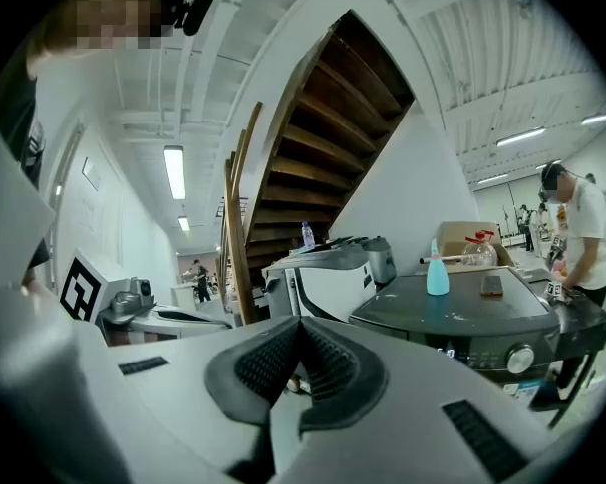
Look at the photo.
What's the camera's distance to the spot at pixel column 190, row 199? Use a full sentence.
The range from the camera to the spot at pixel column 190, row 199 is 8.8 feet.
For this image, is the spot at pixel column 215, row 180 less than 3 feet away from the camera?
no
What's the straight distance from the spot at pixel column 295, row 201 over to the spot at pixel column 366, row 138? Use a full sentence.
The 3D distance between the spot at pixel column 295, row 201 and the spot at pixel column 366, row 138 comes to 3.4 feet.
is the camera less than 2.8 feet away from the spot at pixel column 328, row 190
no
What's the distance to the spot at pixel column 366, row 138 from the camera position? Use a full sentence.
The spot at pixel column 366, row 138 appears at a camera distance of 4.4 feet.
